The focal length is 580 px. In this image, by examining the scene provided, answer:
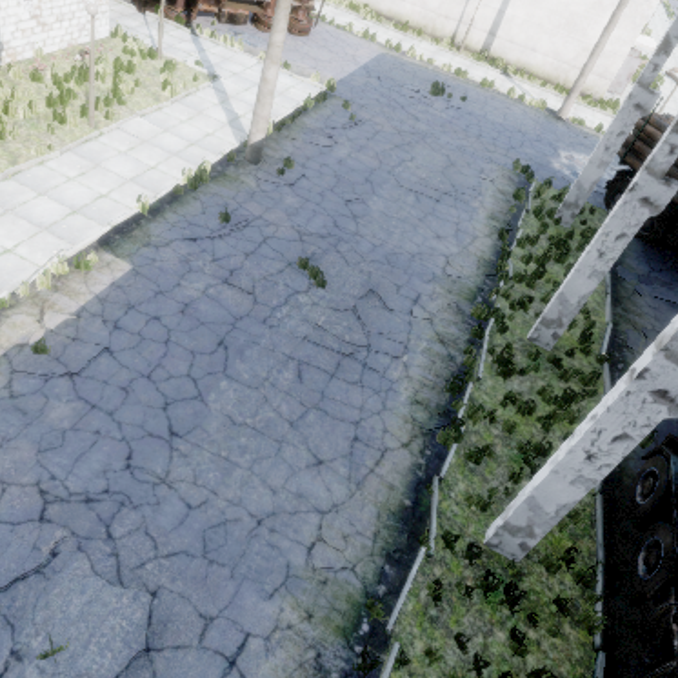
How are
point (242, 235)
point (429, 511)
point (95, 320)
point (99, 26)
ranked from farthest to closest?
1. point (99, 26)
2. point (242, 235)
3. point (95, 320)
4. point (429, 511)

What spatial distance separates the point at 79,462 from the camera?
9334 mm

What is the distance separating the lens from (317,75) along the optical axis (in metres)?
22.9

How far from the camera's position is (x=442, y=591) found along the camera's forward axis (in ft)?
30.8

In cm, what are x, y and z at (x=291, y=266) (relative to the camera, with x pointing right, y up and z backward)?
(-120, 186, -1427)

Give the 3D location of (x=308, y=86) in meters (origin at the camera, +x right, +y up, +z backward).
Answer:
(-1.28, 10.31, -22.64)

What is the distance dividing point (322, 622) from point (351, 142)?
15764 millimetres

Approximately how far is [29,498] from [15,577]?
45.2 inches

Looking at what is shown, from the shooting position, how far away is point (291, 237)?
1512cm

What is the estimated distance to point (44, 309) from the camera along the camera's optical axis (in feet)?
36.7

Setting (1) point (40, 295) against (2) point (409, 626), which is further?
(1) point (40, 295)

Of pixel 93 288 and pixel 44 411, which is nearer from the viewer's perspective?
pixel 44 411

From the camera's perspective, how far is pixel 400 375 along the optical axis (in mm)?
12704

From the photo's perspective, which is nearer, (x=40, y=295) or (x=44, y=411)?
(x=44, y=411)

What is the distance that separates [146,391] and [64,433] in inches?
60.7

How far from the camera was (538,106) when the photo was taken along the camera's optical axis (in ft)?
92.7

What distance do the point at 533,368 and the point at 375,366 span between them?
399 cm

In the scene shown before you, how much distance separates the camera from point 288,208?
16030mm

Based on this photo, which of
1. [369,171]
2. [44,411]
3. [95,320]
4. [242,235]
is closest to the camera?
[44,411]

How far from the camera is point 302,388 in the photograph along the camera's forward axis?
1169cm

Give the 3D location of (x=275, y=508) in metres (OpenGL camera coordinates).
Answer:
(-1.06, -2.70, -9.79)

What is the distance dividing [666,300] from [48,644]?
699 inches

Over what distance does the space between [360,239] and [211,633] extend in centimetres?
1049
